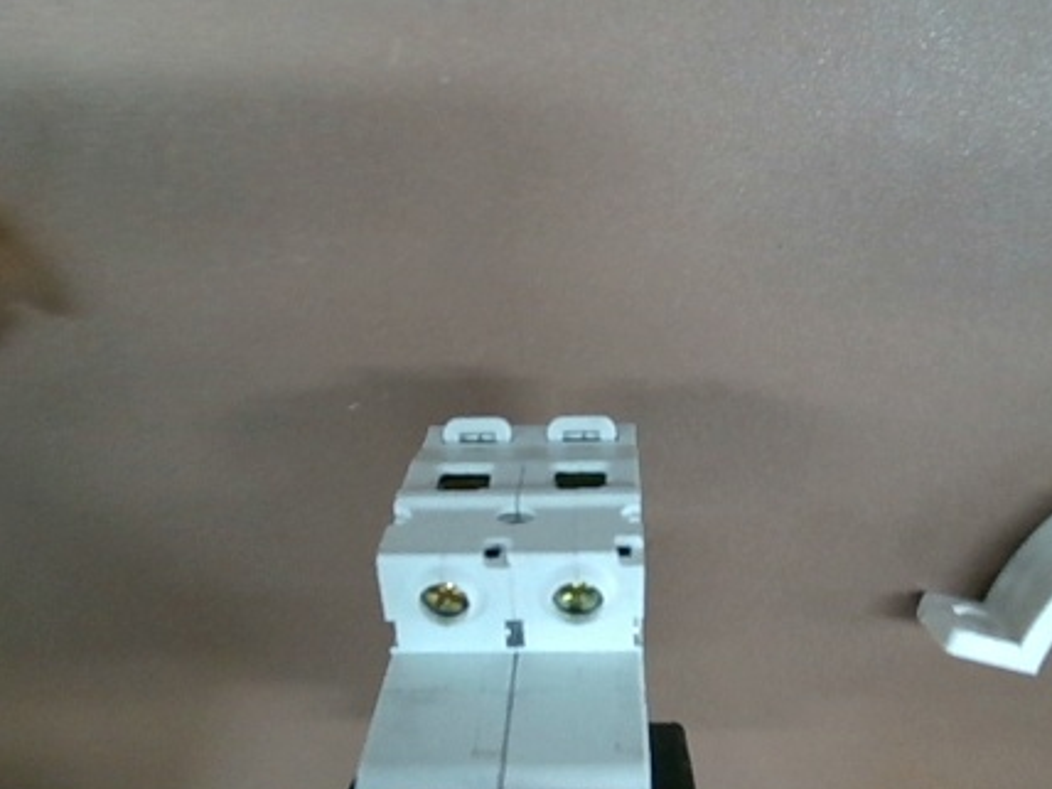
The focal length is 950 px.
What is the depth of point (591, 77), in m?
0.18
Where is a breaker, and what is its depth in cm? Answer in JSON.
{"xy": [505, 758], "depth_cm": 11.7}
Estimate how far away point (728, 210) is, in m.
0.19
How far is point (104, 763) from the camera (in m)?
0.23
